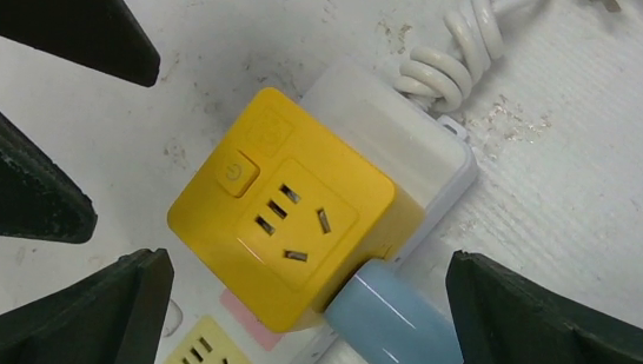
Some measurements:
Between the spot at pixel [583, 253] and the spot at pixel [418, 350], the nearer to the camera turns out to be the spot at pixel [418, 350].
The range from the camera to the spot at pixel [140, 193] is 289 mm.
A straight line from the spot at pixel [379, 50] to the spot at pixel [418, 350] would be 157 mm long.
Looking through the camera, the spot at pixel [404, 94] is about 228 mm away.
In this image, the depth of the spot at pixel [379, 50] is roughly 257 mm.
In this image, the depth of the spot at pixel [532, 66] is roughly 230 mm.
